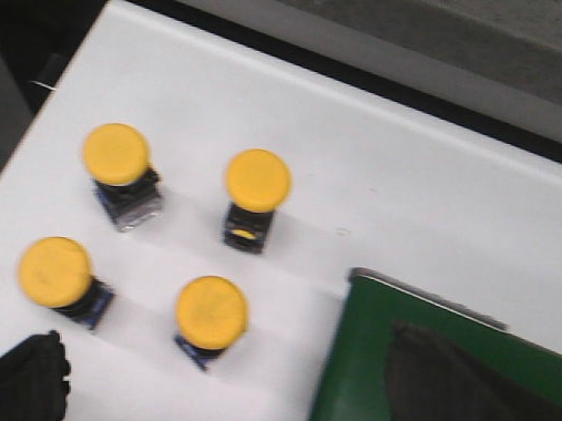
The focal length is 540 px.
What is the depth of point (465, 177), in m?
0.39
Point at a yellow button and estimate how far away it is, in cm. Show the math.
Pixel: (211, 307)
Endpoints: (212, 276), (212, 349)
Apparent size = 349 − 276 = 73 px
Real size ≈ 3.7 cm
Distance from the camera = focal length × real size ÷ apparent size = 540 × 3.7 ÷ 73 = 27.4 cm
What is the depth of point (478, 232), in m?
0.38
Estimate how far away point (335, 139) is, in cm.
40.0
